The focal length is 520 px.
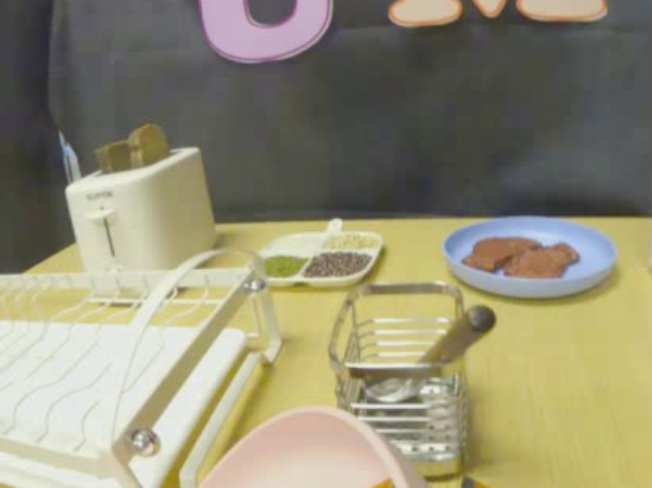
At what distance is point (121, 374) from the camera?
23.3 centimetres

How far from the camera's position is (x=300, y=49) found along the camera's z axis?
824 mm

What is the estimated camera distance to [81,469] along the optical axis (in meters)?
0.231

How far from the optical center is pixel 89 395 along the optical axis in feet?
1.265

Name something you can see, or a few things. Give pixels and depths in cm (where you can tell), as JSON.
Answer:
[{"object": "dish rack", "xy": [51, 371], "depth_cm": 42.8}, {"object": "blue plate", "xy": [532, 287], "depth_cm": 46.4}, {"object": "spoon", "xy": [456, 335]}]

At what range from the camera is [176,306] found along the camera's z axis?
0.549 meters

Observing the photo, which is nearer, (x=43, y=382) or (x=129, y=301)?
(x=43, y=382)

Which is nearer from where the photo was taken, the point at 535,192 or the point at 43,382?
the point at 43,382

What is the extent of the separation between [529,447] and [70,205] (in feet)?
1.793

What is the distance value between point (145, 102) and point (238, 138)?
228mm

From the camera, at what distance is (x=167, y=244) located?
0.584 meters

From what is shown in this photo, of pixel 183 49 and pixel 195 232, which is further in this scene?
pixel 183 49

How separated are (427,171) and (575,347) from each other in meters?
0.502

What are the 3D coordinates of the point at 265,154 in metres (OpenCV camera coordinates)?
(-0.111, -0.181, 0.906)

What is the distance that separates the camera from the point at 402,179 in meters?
0.847

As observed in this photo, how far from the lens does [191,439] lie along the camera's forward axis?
33.2cm

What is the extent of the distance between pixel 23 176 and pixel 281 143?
556mm

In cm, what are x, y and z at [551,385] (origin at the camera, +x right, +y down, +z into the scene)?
(16.3, 12.0, 34.3)
